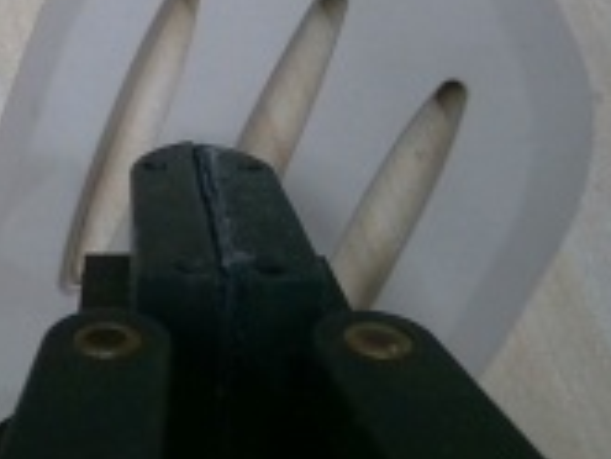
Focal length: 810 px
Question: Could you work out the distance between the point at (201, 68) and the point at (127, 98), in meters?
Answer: 0.013 m.

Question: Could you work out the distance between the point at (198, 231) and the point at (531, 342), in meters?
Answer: 0.052 m.

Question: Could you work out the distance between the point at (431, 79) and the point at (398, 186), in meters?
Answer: 0.015 m.

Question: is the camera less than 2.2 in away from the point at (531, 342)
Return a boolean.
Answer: False

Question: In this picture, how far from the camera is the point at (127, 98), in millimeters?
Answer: 117 mm.

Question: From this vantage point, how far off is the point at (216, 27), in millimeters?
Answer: 115 mm.

